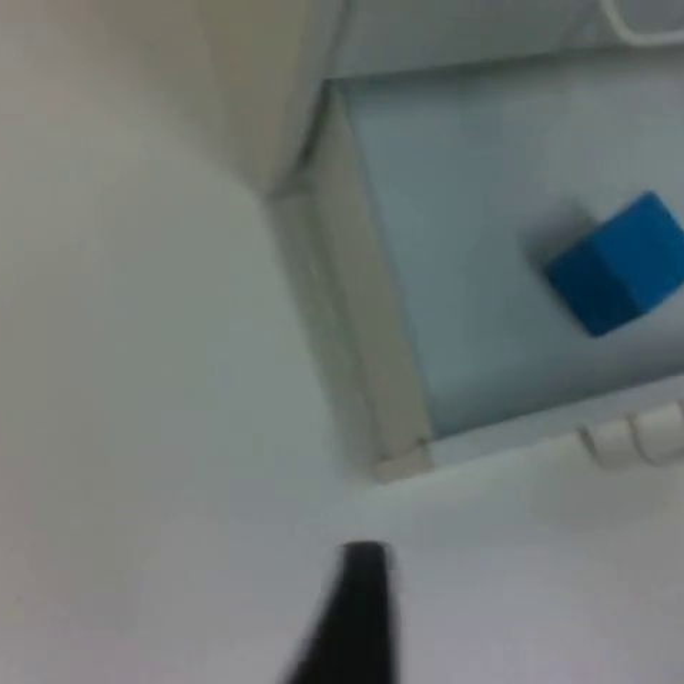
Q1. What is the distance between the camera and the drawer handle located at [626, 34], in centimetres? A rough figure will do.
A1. 41

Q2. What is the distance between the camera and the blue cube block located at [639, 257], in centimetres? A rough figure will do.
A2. 45

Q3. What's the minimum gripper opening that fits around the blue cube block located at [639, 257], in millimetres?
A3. 47

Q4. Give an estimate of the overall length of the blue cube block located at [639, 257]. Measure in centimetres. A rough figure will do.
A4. 7

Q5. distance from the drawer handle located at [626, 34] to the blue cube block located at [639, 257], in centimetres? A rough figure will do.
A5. 11

